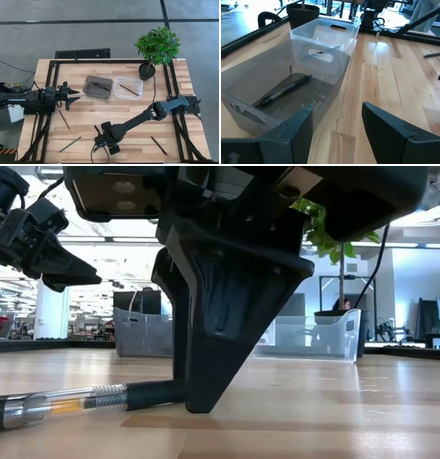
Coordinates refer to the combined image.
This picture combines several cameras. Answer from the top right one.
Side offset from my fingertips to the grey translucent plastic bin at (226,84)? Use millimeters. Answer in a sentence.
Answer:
To be in line with the grey translucent plastic bin at (226,84), the fingertips should slide 149 millimeters to the left.
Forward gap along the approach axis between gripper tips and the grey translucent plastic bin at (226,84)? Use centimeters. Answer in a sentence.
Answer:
Looking down the gripper's axis, the fingertips are behind the grey translucent plastic bin at (226,84) by 9.9 centimeters.
